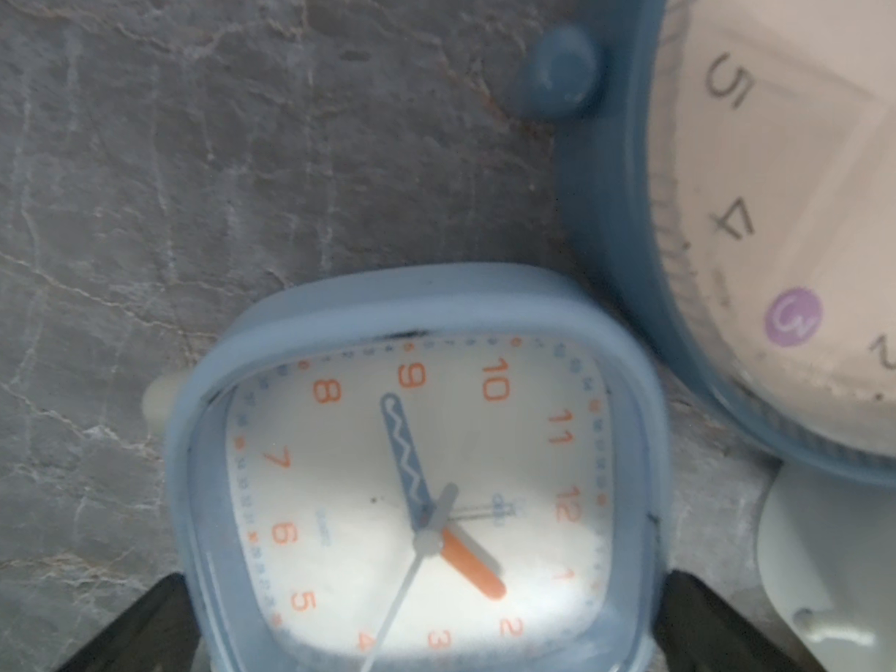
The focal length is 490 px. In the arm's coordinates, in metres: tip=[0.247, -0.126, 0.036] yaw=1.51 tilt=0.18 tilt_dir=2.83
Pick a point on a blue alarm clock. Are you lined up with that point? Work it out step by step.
Blue alarm clock: pixel (870, 278)
Spot straight below the gripper: (424, 479)
Offset right in the image: about 0.080 m
Offset up in the image: about 0.055 m
Image right, in the arm's axes = (cos(yaw), sin(yaw)) = (cos(1.51), sin(1.51)) = (0.061, 0.998)
Image up, in the arm's axes = (-sin(yaw), cos(yaw)) = (-0.998, 0.061)
Move = offset right * image right + offset up * image up = 0.080 * (0.061, 0.998) + 0.055 * (-0.998, 0.061) = (-0.050, 0.083) m
New position = tip + move = (0.247, -0.126) + (-0.050, 0.083) = (0.197, -0.043) m
Distance to move = sqrt((-0.050)^2 + 0.083^2) = 0.097 m
Lined up (within 0.02 m)? 0.097 >= 0.02, so no
